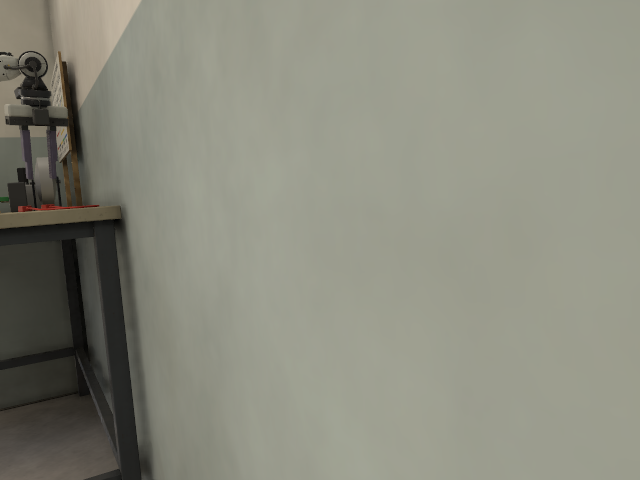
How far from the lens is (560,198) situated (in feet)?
0.682

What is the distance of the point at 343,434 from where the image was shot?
382mm

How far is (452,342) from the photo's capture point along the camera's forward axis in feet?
0.890

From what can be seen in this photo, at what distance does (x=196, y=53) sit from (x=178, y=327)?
0.409 metres

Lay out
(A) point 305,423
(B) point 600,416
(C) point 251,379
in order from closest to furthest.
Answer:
(B) point 600,416
(A) point 305,423
(C) point 251,379

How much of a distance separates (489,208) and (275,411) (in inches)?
12.99

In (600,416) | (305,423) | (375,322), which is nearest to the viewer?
(600,416)

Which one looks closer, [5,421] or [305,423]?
[305,423]

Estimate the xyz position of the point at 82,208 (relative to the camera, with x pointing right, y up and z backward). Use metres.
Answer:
(-0.485, 0.064, -1.061)

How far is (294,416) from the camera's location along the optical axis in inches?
17.90

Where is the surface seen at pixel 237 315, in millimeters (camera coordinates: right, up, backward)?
(-88, -81, -554)

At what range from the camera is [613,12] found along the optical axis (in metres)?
0.182

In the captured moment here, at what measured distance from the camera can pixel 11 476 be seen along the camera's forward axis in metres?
1.586

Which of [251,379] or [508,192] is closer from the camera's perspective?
[508,192]

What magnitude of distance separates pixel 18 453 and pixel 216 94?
5.666ft

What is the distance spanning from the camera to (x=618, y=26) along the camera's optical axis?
7.13 inches

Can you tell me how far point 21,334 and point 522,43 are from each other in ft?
7.854

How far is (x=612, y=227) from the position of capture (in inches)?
7.51

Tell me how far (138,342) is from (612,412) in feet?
3.485

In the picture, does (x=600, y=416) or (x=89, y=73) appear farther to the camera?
(x=89, y=73)

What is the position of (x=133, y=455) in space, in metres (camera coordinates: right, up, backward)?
(-0.413, -0.477, -1.149)

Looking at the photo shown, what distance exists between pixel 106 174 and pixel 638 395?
1262mm

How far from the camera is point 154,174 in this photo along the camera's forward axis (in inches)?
32.22
